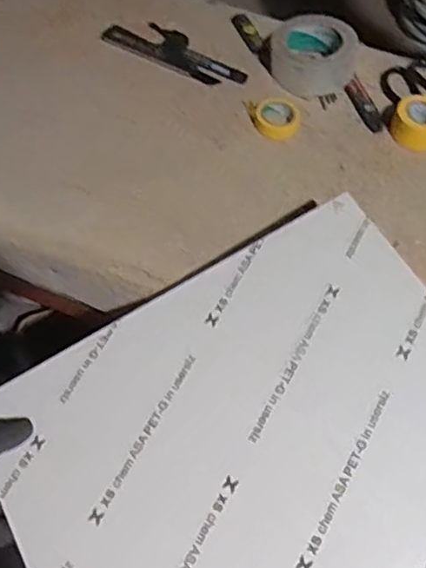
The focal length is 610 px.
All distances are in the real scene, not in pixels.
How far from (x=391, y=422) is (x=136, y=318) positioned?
10.38 inches

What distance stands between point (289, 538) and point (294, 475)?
0.053m

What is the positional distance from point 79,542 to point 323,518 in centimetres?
21.3

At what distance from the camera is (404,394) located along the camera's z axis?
1.823ft

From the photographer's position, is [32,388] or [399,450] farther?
[32,388]

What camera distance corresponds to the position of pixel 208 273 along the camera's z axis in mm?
630

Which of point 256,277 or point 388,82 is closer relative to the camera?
point 256,277

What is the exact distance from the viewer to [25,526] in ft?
1.782

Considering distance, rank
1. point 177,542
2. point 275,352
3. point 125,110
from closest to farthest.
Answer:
point 177,542 < point 275,352 < point 125,110

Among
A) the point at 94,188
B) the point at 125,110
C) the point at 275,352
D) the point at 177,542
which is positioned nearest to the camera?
the point at 177,542

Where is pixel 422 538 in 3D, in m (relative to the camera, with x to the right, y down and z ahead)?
(0.174, 0.212, 0.505)

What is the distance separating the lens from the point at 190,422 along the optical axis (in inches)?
22.39

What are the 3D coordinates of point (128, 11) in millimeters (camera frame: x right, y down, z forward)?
(-122, -392, 887)

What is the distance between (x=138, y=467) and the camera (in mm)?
556

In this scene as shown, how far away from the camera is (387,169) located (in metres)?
0.770

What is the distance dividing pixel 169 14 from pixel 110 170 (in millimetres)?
293

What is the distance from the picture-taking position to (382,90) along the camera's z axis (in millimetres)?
861

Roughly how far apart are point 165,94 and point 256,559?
585mm

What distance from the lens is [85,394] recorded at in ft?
1.936

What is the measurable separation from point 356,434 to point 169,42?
0.604 meters

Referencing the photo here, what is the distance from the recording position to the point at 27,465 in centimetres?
56.7

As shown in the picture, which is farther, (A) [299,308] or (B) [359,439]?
(A) [299,308]

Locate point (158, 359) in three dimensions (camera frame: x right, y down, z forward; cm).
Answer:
(-5.3, 7.3, 59.6)
